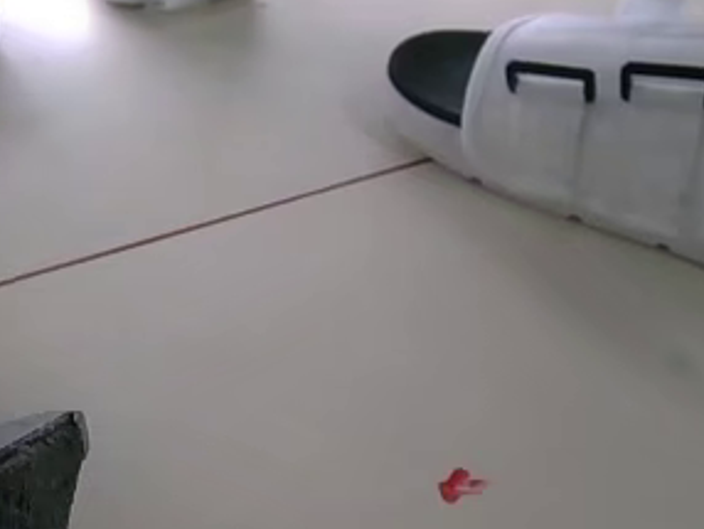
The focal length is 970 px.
point <397, 70> distance to camera - 14.8 inches
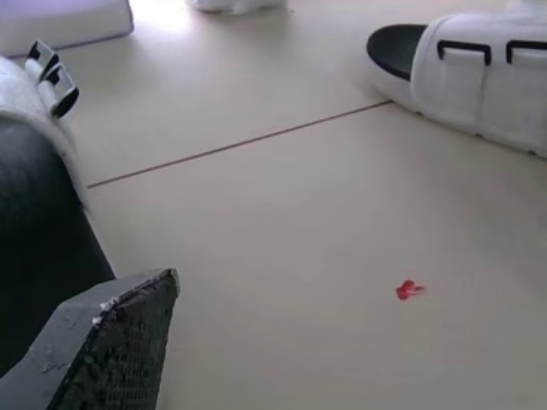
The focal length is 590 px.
point <503, 170> distance to camera - 12.2 inches
